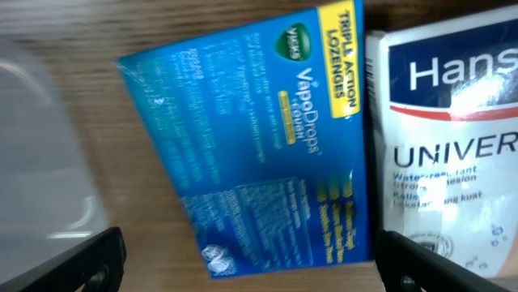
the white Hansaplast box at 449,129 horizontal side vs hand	right
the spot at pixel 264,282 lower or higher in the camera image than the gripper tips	lower
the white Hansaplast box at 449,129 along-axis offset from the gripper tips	6 mm
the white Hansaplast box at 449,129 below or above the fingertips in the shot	above
